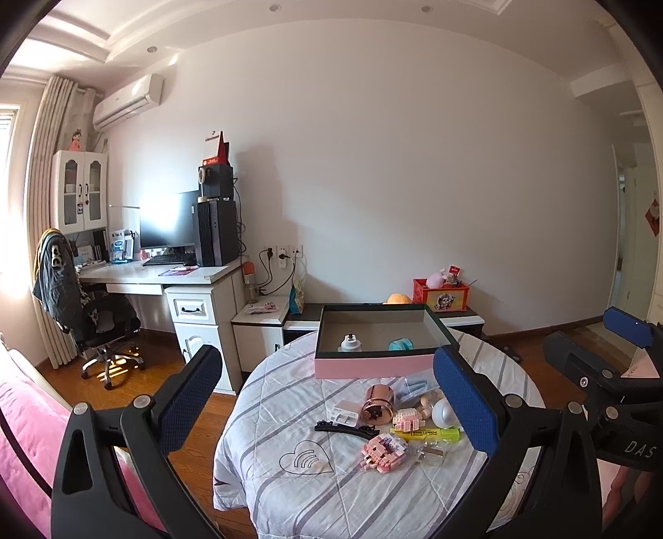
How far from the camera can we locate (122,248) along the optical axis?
1654 mm

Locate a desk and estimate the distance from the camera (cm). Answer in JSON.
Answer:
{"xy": [165, 273], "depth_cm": 123.3}

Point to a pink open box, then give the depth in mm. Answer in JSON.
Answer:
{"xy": [373, 366], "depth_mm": 443}

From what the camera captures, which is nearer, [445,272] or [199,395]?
[199,395]

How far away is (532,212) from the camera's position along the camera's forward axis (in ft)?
4.891

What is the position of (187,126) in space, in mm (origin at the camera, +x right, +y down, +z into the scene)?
(-1039, -1103, 1482)

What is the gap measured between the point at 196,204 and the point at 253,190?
433 mm

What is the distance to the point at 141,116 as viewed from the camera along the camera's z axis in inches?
57.34

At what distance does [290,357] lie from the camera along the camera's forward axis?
51.9cm

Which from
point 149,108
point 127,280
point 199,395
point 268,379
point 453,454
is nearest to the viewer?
point 199,395

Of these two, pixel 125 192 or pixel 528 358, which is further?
pixel 125 192

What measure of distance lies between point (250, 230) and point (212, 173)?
1.564 feet

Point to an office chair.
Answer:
(99,319)

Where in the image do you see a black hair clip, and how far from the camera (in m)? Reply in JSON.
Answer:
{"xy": [346, 429], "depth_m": 0.317}

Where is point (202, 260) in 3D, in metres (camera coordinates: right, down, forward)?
(-0.696, -0.070, 1.326)

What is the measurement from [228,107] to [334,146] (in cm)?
84.4

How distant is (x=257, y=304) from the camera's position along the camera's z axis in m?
1.552

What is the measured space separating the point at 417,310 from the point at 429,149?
4.287 ft

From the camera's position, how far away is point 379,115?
1434 millimetres

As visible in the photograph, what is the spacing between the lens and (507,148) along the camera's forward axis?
1.406 m

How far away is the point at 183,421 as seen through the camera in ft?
0.224
